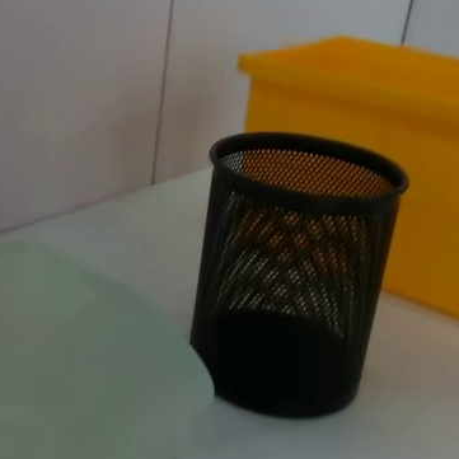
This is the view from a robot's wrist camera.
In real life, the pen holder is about 128 mm long.
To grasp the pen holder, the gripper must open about 76 mm.
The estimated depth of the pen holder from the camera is 307 mm.
